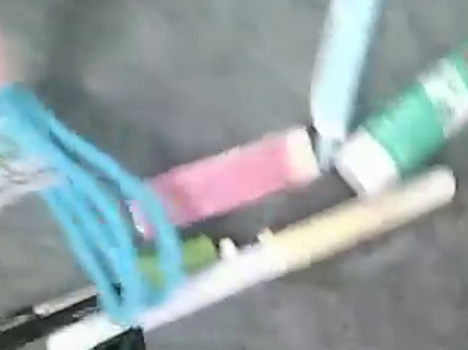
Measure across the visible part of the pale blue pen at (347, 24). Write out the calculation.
Actual size ≈ 1.7 cm
Opposite edges: (325, 18), (375, 32)
Size in pixels = √((375 − 325)² + (32 − 18)²) = 52 px
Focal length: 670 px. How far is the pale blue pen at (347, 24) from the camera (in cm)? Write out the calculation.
Depth = focal length × actual size / size in pixels = 670 × 1.7 / 52 = 21.9 cm
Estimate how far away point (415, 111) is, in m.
0.21
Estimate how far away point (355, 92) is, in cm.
21.9
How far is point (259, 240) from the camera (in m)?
0.22
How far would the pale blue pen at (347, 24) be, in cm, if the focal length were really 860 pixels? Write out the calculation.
Depth = focal length × actual size / size in pixels = 860 × 1.7 / 52 = 28.1 cm
